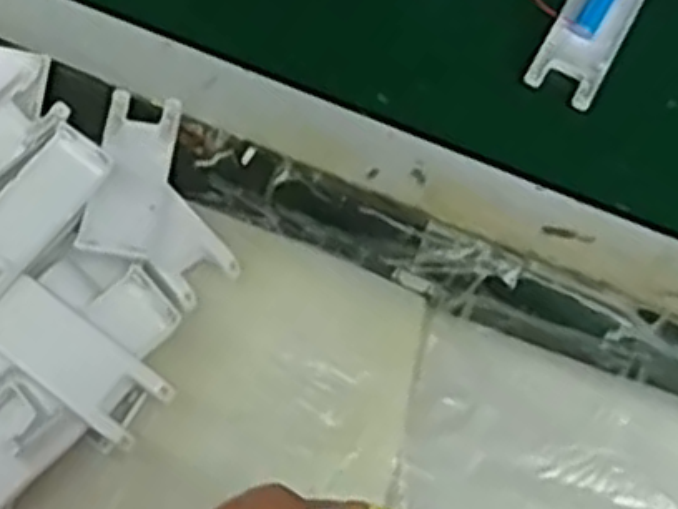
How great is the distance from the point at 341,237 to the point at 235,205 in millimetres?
61

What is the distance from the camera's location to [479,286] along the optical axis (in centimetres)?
57.6

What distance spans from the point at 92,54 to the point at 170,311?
17.4cm

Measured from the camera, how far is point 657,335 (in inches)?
22.68

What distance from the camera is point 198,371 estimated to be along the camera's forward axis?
536 millimetres

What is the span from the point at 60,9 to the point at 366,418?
11.64 inches

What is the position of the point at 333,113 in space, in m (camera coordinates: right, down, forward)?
(-0.004, -0.080, 0.596)

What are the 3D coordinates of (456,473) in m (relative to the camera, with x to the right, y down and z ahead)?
(0.057, 0.108, 0.544)

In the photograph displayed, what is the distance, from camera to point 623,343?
57.3 centimetres

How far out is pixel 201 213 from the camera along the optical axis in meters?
0.561

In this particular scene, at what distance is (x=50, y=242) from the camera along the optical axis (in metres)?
0.531

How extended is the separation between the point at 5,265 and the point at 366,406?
0.197m

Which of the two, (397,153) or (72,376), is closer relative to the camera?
(72,376)

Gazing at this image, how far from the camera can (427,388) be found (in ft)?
1.824

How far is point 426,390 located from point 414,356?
0.018 meters

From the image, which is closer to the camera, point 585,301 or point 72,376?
point 72,376

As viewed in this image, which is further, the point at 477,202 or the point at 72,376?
the point at 477,202

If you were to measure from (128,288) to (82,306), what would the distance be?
0.025m

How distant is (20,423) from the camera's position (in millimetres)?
501

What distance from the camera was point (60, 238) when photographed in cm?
53.1

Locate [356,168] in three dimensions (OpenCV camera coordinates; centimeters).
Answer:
(0.9, -4.8, 59.0)
